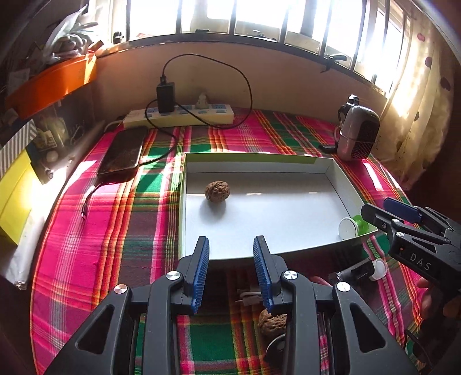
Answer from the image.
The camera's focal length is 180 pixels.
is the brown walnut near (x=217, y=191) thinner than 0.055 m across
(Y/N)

Y

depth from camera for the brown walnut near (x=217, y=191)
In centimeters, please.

roughly 20.3 cm

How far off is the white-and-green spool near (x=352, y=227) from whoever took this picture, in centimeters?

roughly 17.8 cm

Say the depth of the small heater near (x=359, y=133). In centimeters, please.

roughly 27.7 cm

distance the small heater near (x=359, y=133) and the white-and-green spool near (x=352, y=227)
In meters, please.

roughly 0.224 m

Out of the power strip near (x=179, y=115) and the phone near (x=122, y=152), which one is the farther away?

the power strip

